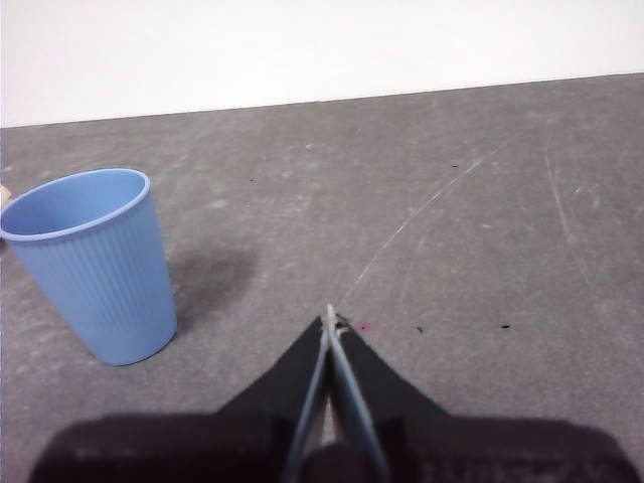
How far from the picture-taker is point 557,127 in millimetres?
535

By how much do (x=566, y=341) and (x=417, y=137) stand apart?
345 mm

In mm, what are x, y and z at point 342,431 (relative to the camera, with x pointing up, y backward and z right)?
(-44, -106, 3)

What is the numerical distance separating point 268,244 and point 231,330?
10.4 centimetres

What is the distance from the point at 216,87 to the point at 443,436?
2.427ft

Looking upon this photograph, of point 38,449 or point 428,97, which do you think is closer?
point 38,449

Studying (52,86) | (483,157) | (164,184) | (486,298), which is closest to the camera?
(486,298)

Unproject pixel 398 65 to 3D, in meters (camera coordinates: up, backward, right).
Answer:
(0.256, -0.669, 0.101)

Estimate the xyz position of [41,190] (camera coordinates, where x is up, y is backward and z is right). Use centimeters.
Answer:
(3.1, -28.4, -18.0)

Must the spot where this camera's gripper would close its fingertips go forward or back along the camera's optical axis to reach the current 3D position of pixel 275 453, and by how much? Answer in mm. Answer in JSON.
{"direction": "back", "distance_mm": 75}

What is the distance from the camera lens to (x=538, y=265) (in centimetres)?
33.2

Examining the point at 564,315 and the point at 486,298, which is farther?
the point at 486,298

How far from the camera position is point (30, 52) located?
692 millimetres

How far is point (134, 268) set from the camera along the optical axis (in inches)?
10.23

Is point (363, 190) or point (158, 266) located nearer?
point (158, 266)

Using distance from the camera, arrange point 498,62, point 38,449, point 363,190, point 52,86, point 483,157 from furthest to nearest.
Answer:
point 52,86 > point 498,62 > point 483,157 > point 363,190 > point 38,449

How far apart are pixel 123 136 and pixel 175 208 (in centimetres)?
28.7

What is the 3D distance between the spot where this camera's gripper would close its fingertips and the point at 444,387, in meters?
0.149

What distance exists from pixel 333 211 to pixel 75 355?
0.239m

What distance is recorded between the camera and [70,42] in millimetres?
682

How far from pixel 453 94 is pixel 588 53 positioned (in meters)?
0.187

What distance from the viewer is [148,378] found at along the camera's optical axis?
0.285 meters

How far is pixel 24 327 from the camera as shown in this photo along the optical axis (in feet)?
1.105

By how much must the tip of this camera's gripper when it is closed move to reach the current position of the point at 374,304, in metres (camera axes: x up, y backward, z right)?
(-0.019, -0.184, 0.032)

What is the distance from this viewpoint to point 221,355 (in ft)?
0.968

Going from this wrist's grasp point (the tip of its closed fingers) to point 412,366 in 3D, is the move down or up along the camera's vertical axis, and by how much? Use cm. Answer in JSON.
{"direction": "down", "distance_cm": 5.0}

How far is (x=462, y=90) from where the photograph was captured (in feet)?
2.294
